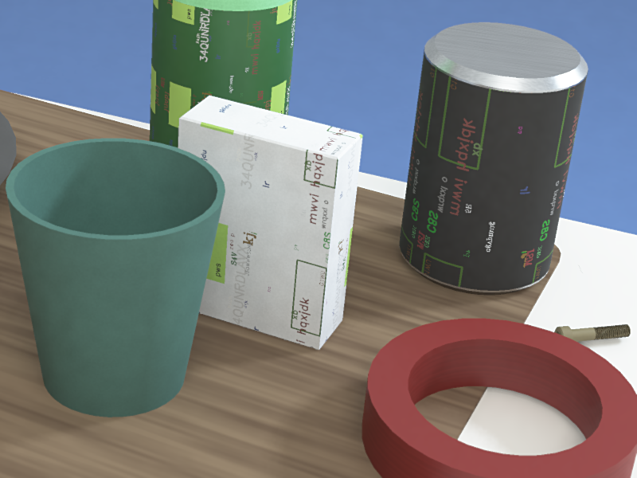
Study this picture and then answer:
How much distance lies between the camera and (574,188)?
2.13 meters

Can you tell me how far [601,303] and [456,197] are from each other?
3.65 inches

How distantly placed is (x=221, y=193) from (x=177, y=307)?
0.05 meters

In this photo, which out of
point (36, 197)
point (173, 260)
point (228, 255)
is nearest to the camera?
point (173, 260)

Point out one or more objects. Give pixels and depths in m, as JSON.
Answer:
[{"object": "can", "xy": [490, 156], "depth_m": 0.608}, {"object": "box", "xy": [277, 217], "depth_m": 0.574}]

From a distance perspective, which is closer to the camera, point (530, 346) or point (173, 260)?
point (173, 260)

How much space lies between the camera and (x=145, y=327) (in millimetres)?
520

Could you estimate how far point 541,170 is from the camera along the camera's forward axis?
0.62 m

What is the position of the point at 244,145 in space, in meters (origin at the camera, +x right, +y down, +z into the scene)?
(-0.030, -0.038, 0.565)

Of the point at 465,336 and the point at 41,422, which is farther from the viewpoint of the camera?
the point at 465,336

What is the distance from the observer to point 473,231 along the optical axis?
628 millimetres

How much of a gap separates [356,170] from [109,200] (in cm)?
10.3

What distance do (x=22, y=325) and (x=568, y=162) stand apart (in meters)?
0.26

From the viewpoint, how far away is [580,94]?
61.5 cm

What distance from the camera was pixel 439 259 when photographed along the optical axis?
0.64m

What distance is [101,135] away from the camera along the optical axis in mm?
762

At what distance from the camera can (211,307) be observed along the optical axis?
60.9cm

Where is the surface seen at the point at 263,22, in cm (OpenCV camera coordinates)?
(-2.4, -9.4, 60.3)
